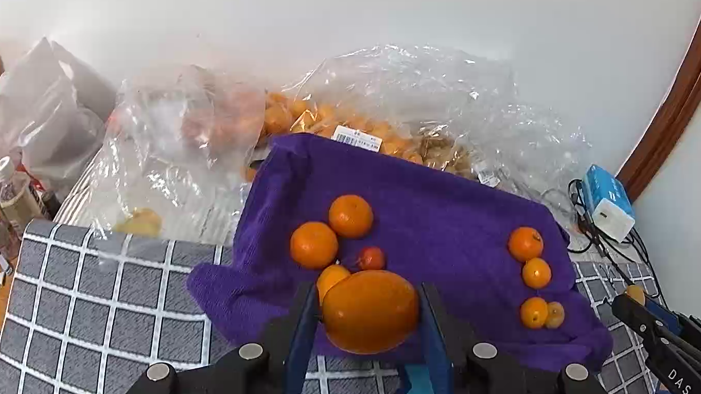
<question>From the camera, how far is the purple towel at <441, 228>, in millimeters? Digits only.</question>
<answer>339</answer>
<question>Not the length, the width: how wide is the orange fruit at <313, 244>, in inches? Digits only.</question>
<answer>1.5</answer>
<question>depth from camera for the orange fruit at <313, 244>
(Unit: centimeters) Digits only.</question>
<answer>24.6</answer>
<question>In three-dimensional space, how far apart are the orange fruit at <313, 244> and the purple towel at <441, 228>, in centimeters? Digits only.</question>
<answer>15.5</answer>
